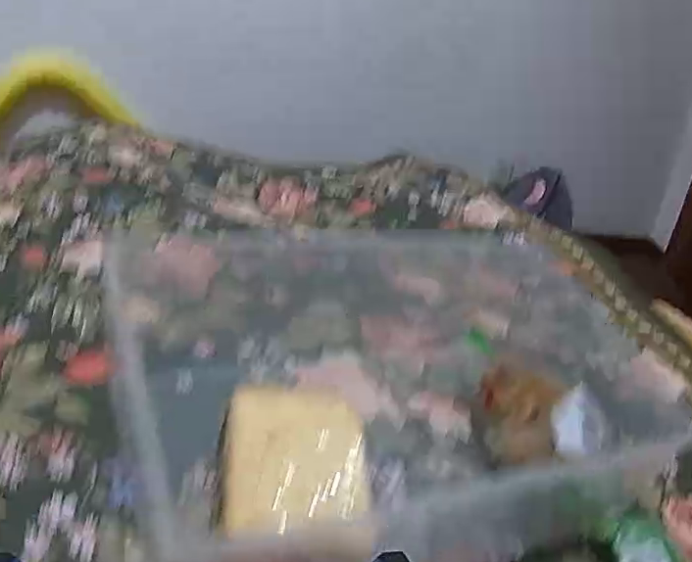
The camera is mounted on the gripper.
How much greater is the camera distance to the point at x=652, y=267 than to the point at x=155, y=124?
approx. 81.1 centimetres
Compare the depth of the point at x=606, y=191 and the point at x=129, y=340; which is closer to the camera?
the point at x=129, y=340
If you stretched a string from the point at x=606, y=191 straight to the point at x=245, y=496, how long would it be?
approx. 211.8 centimetres
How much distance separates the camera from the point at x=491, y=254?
approx. 34.8 centimetres
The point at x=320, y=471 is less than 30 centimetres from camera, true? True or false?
true
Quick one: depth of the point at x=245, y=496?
approx. 20.2 centimetres
